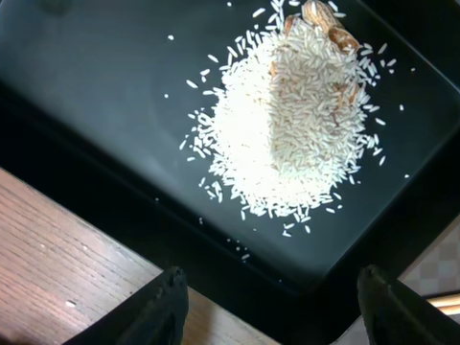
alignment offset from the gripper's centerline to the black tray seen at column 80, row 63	11 centimetres to the left and 5 centimetres up
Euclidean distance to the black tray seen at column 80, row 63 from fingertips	17 centimetres
